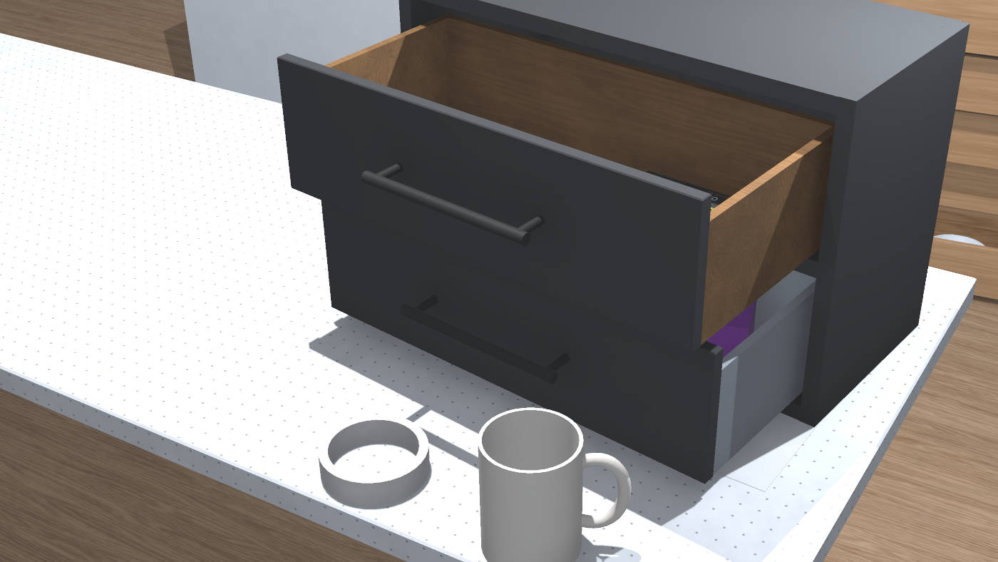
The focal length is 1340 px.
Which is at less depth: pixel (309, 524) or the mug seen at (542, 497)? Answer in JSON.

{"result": "mug seen at (542, 497)"}

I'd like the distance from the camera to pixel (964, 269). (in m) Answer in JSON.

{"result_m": 2.90}

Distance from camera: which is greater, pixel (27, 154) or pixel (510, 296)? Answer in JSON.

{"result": "pixel (27, 154)"}

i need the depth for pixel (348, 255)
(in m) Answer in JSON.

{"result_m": 1.26}

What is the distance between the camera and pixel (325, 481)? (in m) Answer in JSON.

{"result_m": 1.10}

